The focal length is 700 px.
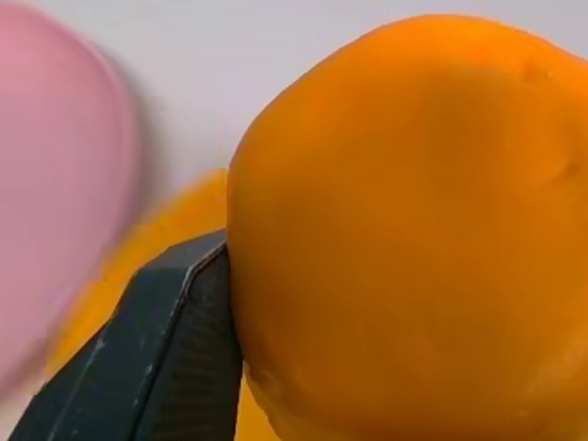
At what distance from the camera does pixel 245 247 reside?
8.6 cm

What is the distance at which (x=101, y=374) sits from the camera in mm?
68

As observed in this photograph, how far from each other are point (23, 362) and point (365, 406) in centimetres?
15.5

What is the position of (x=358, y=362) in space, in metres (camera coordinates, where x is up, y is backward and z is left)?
(-0.015, -0.074, -0.007)

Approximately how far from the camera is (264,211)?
0.08m

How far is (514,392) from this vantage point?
2.70 inches

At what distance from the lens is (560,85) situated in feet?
0.26

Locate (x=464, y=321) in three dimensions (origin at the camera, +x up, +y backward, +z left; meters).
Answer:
(-0.010, -0.070, -0.017)

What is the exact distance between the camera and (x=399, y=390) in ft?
0.23

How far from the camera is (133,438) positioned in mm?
63

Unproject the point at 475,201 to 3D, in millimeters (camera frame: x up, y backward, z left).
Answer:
(2, -73, -20)

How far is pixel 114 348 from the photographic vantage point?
0.07 metres

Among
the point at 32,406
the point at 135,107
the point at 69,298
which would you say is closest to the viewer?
the point at 32,406

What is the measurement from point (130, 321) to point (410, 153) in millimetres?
35

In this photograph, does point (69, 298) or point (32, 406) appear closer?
point (32, 406)

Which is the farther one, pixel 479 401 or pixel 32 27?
pixel 32 27

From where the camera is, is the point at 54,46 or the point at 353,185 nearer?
the point at 353,185

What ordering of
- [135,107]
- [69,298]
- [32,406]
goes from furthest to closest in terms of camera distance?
[135,107]
[69,298]
[32,406]

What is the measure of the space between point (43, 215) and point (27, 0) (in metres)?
0.13

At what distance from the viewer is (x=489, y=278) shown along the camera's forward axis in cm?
7.0

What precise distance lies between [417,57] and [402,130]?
0.036ft

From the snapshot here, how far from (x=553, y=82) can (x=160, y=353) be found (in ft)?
0.17

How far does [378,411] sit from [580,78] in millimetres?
47
